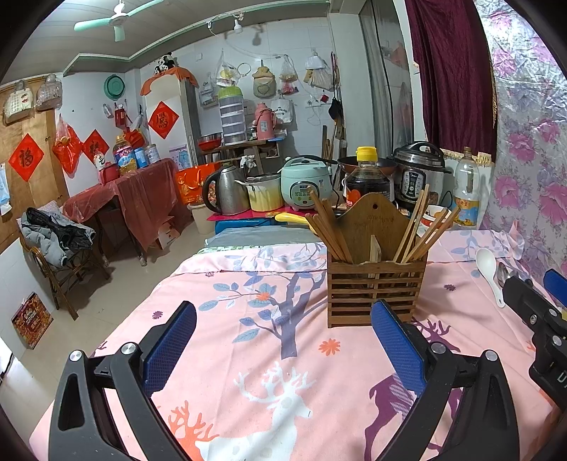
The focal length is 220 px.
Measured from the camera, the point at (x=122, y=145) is 4.0 ft away.
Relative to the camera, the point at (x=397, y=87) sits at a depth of 5.3 ft.
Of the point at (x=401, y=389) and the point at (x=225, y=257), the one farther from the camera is the point at (x=225, y=257).
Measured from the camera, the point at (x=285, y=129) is 6.7 ft away.
